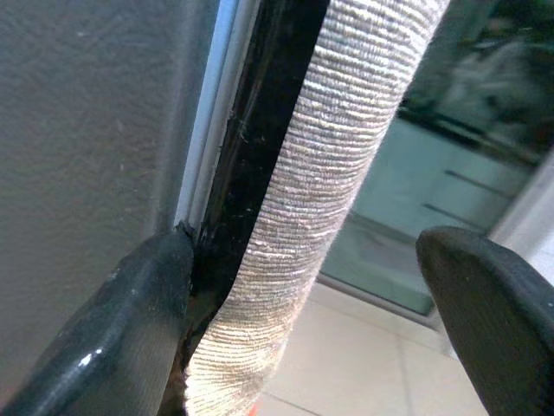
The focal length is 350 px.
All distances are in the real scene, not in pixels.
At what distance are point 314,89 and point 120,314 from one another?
5.3 centimetres

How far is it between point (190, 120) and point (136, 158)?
0.061 ft

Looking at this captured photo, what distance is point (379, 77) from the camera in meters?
0.074

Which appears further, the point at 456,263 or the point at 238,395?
the point at 238,395

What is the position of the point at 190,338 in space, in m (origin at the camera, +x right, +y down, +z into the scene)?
(-0.025, 0.035, 0.099)

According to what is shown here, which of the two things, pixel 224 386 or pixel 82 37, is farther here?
pixel 224 386

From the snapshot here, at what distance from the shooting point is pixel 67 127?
88 mm

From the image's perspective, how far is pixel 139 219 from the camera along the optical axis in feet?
0.313

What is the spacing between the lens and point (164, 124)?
83 millimetres

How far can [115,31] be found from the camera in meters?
0.078

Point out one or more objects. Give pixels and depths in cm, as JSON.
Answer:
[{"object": "woven beige cloth", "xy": [337, 155], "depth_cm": 8.1}]

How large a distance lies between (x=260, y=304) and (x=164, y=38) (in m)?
0.069

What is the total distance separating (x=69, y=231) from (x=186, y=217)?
0.132 feet

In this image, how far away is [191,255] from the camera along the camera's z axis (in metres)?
0.091

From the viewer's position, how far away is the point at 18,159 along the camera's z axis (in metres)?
0.093

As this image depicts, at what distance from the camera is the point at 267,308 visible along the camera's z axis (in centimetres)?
9.8

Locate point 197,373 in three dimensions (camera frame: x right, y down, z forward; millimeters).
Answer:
(-24, 47, 104)
